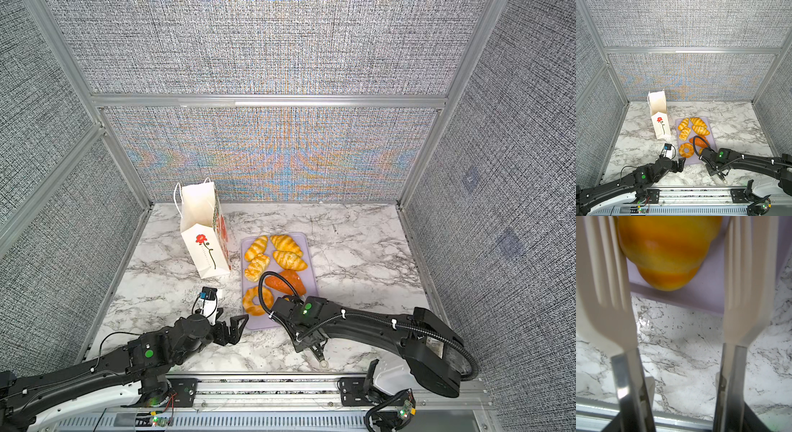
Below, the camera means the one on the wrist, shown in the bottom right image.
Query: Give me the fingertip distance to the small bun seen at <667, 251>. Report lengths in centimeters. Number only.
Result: 9.1
